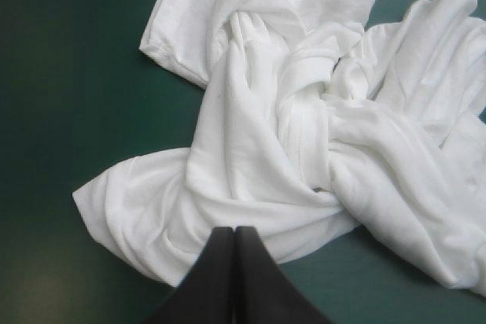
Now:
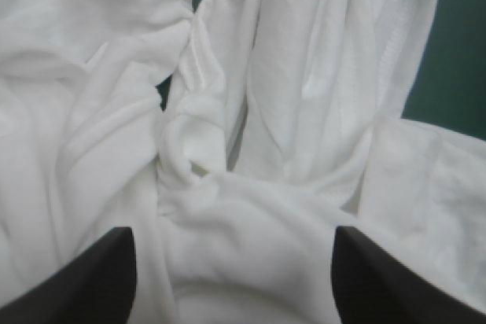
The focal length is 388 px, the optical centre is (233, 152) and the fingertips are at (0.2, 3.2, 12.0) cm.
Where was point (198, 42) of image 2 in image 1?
[366, 42]
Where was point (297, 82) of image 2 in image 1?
[421, 69]
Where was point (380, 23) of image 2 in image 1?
[469, 71]
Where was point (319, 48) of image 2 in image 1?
[434, 66]
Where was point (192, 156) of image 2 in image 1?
[352, 86]
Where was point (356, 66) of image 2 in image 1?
[451, 87]
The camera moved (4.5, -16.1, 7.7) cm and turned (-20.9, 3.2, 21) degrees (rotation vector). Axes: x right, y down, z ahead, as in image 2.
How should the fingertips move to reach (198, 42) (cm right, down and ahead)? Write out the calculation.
In image 1: (366, 42)
Lens distortion: small
Without the rotation = (366, 42) rotated by (20.9, -3.2, -21) degrees = (282, -180)
Parallax in y = -180 − 42 = -222 px
Pixels from centre = -180 − 152 = -332 px
Depth = (focal length × move down − pixels from centre × move ahead) ÷ parallax = (388 × (-16.1) − (-332) × 7.7) ÷ (-222) = (-6246.8 − (-2556.4)) ÷ (-222) = -3690.4 ÷ (-222) = 16.6 cm
Right of the camera = (x − centre x) × depth ÷ focal length = (198 − 233) × 16.6 ÷ 388 = -1.5 cm
Down from the camera = (y − centre y) × depth ÷ focal length = (42 − 152) × 16.6 ÷ 388 = -4.7 cm
From the fingertips = (right, down, depth) − fingertips = (-1.5, -4.7, 16.6) − (0.2, 3.2, 12.0) = (-1.7, -7.9, 4.6) cm
Would the fingertips close on that exact spot? no
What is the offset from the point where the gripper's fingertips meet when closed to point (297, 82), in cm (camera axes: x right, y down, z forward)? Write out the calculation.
In image 1: (421, 69)
Lens distortion: small
Without the rotation = (421, 69) rotated by (20.9, -3.2, -21) degrees = (352, -167)
Parallax in y = -167 − 82 = -249 px
Pixels from centre = -167 − 152 = -319 px
Depth = (focal length × move down − pixels from centre × move ahead) ÷ parallax = (388 × (-16.1) − (-319) × 7.7) ÷ (-249) = (-6246.8 − (-2456.3)) ÷ (-249) = -3790.5 ÷ (-249) = 15.2 cm
Right of the camera = (x − centre x) × depth ÷ focal length = (297 − 233) × 15.2 ÷ 388 = 2.5 cm
Down from the camera = (y − centre y) × depth ÷ focal length = (82 − 152) × 15.2 ÷ 388 = -2.7 cm
From the fingertips = (right, down, depth) − fingertips = (2.5, -2.7, 15.2) − (0.2, 3.2, 12.0) = (2.3, -5.9, 3.2) cm
Would the fingertips close on that exact spot? no
